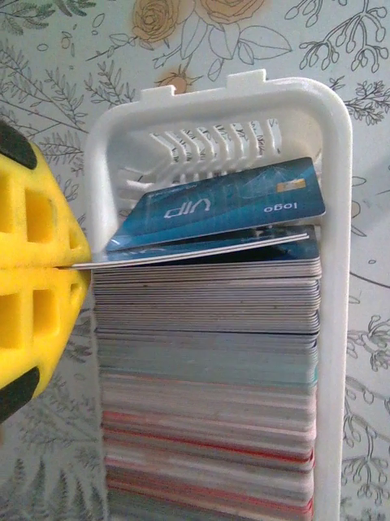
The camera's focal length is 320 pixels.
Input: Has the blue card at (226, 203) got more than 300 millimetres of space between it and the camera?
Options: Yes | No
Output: No
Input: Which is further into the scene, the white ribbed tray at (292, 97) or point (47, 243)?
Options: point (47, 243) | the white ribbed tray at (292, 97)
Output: the white ribbed tray at (292, 97)
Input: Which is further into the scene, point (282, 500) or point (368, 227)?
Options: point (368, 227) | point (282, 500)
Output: point (368, 227)
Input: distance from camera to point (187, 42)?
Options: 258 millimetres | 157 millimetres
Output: 157 millimetres
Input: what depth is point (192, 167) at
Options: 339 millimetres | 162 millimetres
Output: 162 millimetres
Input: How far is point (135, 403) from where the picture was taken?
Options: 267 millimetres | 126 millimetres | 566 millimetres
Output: 126 millimetres
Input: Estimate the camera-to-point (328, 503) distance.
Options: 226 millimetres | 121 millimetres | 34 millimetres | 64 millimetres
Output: 121 millimetres
